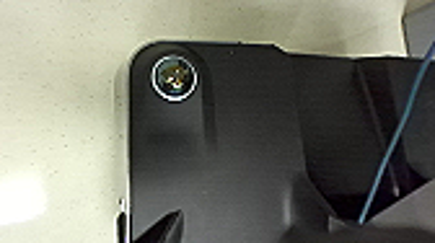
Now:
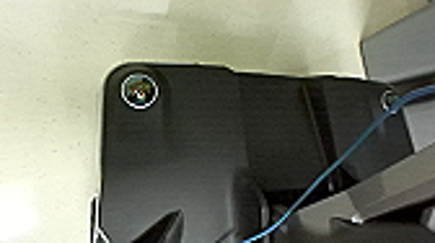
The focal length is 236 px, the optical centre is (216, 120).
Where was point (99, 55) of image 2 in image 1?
[111, 33]
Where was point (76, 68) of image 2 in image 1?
[85, 49]
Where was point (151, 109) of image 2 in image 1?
[189, 101]
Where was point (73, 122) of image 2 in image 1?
[85, 113]
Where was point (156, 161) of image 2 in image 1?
[197, 167]
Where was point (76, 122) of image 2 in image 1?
[88, 113]
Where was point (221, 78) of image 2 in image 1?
[271, 61]
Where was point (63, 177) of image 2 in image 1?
[77, 174]
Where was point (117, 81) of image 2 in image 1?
[147, 65]
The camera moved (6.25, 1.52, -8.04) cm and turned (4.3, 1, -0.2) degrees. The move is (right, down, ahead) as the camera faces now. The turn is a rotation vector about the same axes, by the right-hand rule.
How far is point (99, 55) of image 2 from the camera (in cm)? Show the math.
In image 1: (111, 33)
Lens distortion: small
Without the rotation = (111, 33) rotated by (-4.3, -1, 0.2) degrees = (109, 52)
Parallax in x = 109 - 99 = 10 px
Pixels from centre = 109 - 216 = -107 px
Depth = (focal length * move right - pixels from centre * move ahead) / parallax = (236 * 6.25 - (-107) * (-8.04)) / 10 = (1475 - 860.28) / 10 = 614.72 / 10 = 61.5 cm
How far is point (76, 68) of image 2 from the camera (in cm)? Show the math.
In image 1: (85, 49)
Lens distortion: small
Without the rotation = (85, 49) rotated by (-4.3, -1, 0.2) degrees = (82, 67)
Parallax in x = 82 - 76 = 6 px, too small to triangulate
Depth by eye ~ 60.5 cm
